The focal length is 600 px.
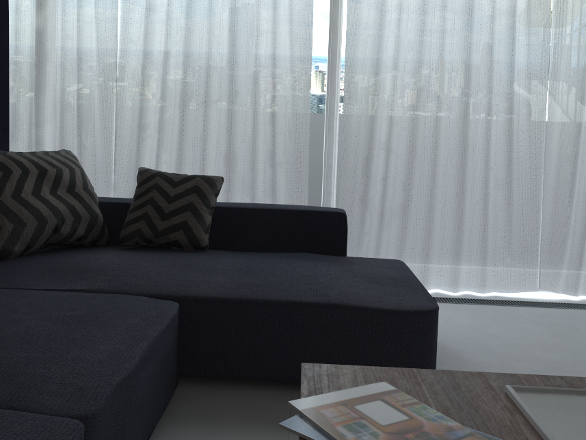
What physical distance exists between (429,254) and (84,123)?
6.82 feet

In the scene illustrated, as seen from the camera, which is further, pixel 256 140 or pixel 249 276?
pixel 256 140

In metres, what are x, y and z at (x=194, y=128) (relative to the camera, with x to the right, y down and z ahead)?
(-0.56, -0.52, 3.42)

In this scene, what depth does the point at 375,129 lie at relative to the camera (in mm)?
3290

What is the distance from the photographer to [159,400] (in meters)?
1.69

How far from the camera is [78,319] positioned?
1641 millimetres

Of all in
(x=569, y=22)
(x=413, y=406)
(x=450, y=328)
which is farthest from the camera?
(x=569, y=22)

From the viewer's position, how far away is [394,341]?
1990mm

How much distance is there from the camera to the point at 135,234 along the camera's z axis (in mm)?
2609

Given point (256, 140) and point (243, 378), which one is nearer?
point (243, 378)

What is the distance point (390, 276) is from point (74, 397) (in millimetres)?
1417

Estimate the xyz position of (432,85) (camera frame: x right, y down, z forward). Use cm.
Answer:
(77, -74, 330)

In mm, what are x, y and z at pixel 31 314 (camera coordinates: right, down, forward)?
(-704, 252, 1644)

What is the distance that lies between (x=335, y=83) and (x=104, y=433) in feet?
8.40

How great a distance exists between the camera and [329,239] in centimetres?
280

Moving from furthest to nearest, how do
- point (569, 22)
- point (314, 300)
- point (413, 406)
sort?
point (569, 22), point (314, 300), point (413, 406)

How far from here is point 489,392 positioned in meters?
1.21

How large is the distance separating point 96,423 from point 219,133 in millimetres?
2410

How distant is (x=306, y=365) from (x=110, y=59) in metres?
2.61

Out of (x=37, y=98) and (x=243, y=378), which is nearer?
(x=243, y=378)

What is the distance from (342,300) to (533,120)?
6.24ft

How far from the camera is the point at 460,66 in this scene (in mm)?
3259

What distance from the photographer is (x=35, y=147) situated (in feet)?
11.2
